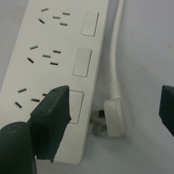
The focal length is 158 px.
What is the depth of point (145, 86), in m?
0.177
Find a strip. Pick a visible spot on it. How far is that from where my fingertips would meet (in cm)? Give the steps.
Where the fingertips would meet: pixel (112, 96), depth ≈ 11.2 cm
Strip: pixel (52, 54), depth ≈ 15.6 cm
Forward = object depth - fingertip depth = 15.6 - 11.2 = 4.4 cm
Right of the fingertips ≈ -5.6 cm
Down from the fingertips ≈ -3.8 cm
Distance = √(forward² + right² + down²) = √(4.4² + (-5.6)² + (-3.8)²) = 8.1 cm
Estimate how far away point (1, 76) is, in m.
0.175
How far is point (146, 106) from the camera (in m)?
0.172
